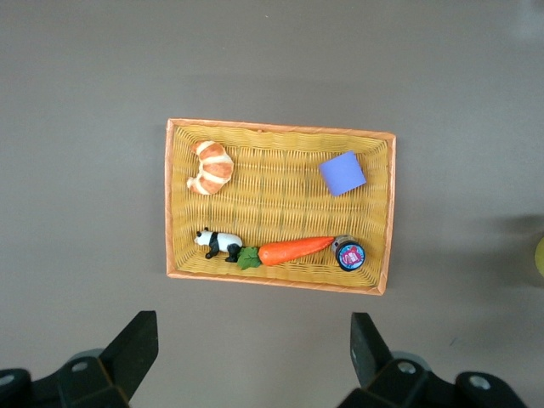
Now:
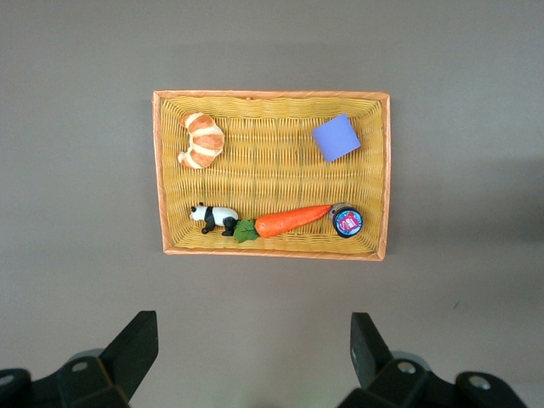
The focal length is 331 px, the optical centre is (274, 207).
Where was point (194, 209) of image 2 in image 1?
[199, 234]
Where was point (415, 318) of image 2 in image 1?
[412, 353]
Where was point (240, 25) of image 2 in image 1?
[256, 60]
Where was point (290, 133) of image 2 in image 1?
[297, 164]
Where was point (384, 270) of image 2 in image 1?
[384, 305]
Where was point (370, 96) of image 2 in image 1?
[377, 135]
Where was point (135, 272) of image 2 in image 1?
[135, 293]
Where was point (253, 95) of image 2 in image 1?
[265, 128]
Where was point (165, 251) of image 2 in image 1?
[168, 274]
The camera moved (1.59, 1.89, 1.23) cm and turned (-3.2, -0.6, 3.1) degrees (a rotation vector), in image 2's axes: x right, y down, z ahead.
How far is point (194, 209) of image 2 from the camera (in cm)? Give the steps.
Match in image 1: (199, 234)
Lens distortion: small
With the camera's turn undone = (199, 234) rotated by (3.2, 0.6, -3.1) degrees = (204, 219)
Disparity in x = 204 − 194 = 10 px
Pixels from centre = 204 − 274 = -70 px
Depth = (focal length × move right − pixels from centre × move ahead) ÷ disparity = (331 × 1.59 − (-70) × 1.23) ÷ 10 = (526.29 − (-86.1)) ÷ 10 = 612.39 ÷ 10 = 61.2 cm
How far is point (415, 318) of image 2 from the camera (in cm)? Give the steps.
Match in image 1: (412, 353)
Lens distortion: small
With the camera's turn undone = (412, 353) rotated by (3.2, 0.6, -3.1) degrees = (420, 324)
Disparity in y = 324 − 318 = 6 px, too small to triangulate
Depth ≈ 65.3 cm
